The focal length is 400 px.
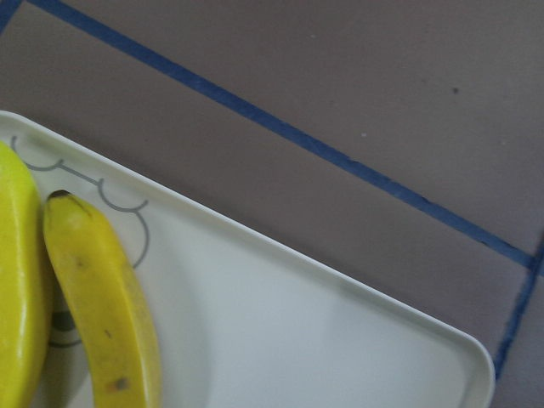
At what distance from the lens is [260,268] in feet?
0.833

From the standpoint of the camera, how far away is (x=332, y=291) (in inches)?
10.29

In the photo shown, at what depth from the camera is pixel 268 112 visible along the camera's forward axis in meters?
0.264

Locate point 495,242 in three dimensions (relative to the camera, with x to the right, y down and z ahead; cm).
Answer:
(16.4, 2.7, 29.0)

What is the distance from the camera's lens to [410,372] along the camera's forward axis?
0.268 m

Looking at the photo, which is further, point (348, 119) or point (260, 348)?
point (348, 119)

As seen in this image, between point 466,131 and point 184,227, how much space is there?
214 mm

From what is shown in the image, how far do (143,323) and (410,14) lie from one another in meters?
0.276

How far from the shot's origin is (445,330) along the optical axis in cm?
26.9

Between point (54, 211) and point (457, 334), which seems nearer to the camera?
point (54, 211)

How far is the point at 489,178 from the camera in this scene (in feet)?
0.959

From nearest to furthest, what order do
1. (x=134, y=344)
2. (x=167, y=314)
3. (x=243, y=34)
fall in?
(x=134, y=344) → (x=167, y=314) → (x=243, y=34)

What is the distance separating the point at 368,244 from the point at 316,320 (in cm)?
6.2

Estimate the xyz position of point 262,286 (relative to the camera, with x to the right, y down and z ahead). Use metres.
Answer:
(-0.007, 0.051, 0.253)

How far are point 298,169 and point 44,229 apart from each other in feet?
0.505

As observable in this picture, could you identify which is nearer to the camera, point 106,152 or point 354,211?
point 106,152

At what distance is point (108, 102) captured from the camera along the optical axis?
245 millimetres

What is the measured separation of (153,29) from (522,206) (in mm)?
291

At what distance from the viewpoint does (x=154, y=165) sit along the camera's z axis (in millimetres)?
248

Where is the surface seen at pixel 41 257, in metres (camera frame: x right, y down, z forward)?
(-0.125, 0.028, 0.213)

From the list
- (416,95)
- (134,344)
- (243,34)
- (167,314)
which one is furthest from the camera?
(416,95)

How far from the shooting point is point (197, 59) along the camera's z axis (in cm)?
25.7

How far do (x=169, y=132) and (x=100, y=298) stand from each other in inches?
4.26
